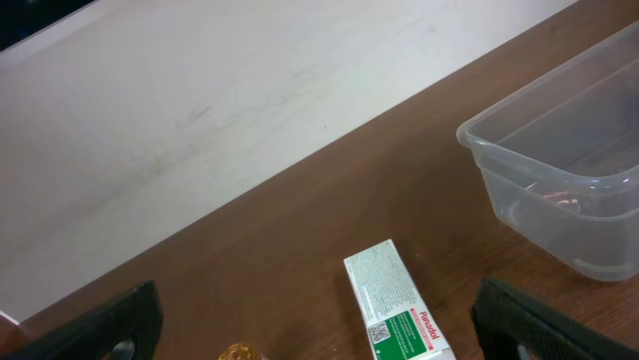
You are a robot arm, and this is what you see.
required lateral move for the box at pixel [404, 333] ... right
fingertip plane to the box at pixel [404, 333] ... 0.088 m
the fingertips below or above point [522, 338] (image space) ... above
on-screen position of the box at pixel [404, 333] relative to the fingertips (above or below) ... below
